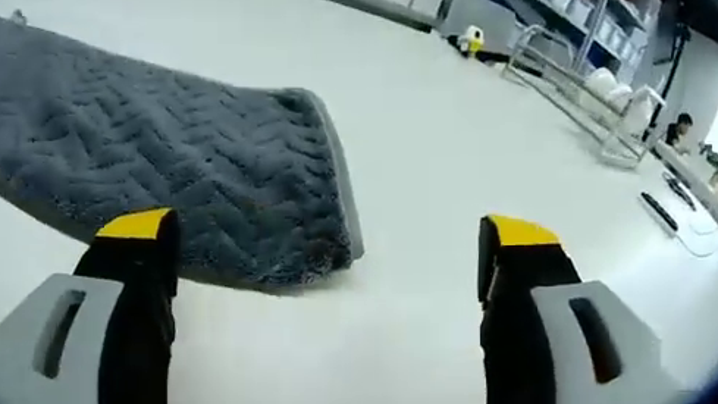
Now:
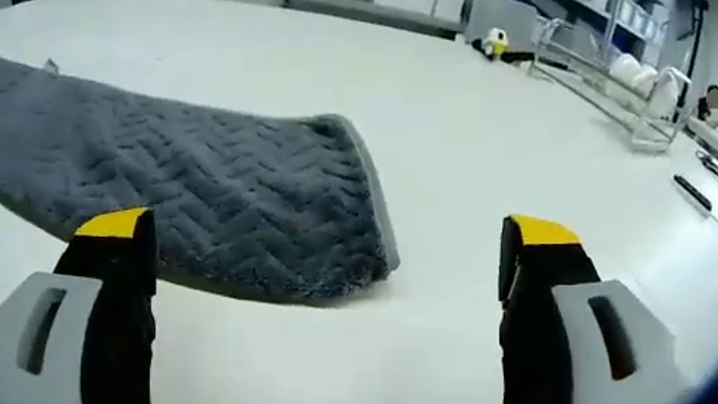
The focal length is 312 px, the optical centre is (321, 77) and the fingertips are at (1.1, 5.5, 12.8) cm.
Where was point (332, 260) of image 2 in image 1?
[291, 244]
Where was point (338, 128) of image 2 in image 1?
[305, 104]
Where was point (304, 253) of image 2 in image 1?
[260, 233]
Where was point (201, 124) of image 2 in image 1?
[163, 85]
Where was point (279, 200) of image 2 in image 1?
[237, 173]
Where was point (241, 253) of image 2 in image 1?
[192, 228]
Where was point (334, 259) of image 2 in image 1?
[293, 242]
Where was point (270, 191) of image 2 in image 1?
[229, 163]
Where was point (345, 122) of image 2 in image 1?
[314, 98]
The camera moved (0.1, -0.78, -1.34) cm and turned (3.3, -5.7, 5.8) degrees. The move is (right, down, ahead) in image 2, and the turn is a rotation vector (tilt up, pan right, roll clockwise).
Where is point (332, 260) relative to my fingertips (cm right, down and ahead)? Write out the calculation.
In image 1: (291, 244)
Lens distortion: too large to triangulate
Estimated depth ~ 14.0 cm
Right of the camera ~ 0.6 cm
Down from the camera ~ 9.4 cm
From the fingertips = (right, down, depth) - fingertips = (0.6, 9.4, 14.0) - (1.1, 5.5, 12.8) = (-0.5, 3.9, 1.2) cm
Between the fingers? no
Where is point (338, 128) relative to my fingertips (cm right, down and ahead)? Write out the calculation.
In image 1: (305, 104)
Lens distortion: small
Without the rotation = (305, 104) rotated by (-3.3, 5.7, -5.8) degrees = (340, 122)
Disparity in y = 122 - 128 = -6 px, too small to triangulate
Estimated depth ~ 24.8 cm
Right of the camera = (x - centre x) * depth / focal length = (338 - 321) * 24.8 / 312 = 1.4 cm
Down from the camera = (y - centre y) * depth / focal length = (128 - 77) * 24.8 / 312 = 4.1 cm
From the fingertips = (right, down, depth) - fingertips = (1.4, 4.1, 24.8) - (1.1, 5.5, 12.8) = (0.3, -1.4, 12.0) cm
Between the fingers? no
